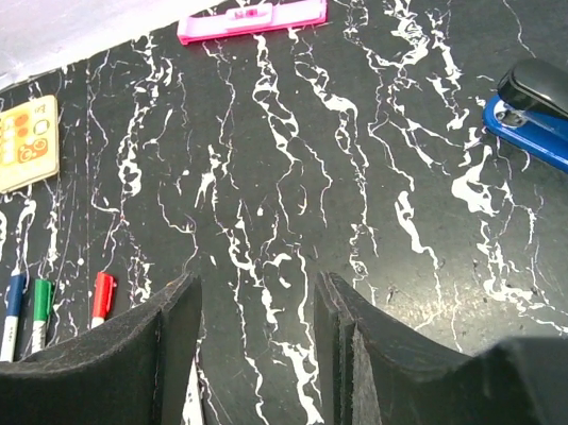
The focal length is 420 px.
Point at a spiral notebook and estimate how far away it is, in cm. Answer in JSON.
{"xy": [27, 129], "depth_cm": 47.0}
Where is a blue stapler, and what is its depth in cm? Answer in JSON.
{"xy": [547, 112], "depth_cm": 27.9}
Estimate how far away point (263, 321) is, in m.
0.34
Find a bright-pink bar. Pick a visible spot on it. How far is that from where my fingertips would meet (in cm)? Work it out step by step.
Where the fingertips would meet: at (256, 280), depth ≈ 14.9 cm
Bright-pink bar: at (261, 17), depth ≈ 42.0 cm
Forward = object depth - fingertip depth = 42.0 - 14.9 = 27.1 cm
Right of the fingertips ≈ -1.0 cm
Down from the fingertips ≈ -23.5 cm
Straight-line distance = √(forward² + right² + down²) = √(27.1² + (-1.0)² + (-23.5)²) = 35.9 cm
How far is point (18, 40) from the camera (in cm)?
48.6
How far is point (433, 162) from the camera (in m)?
0.34
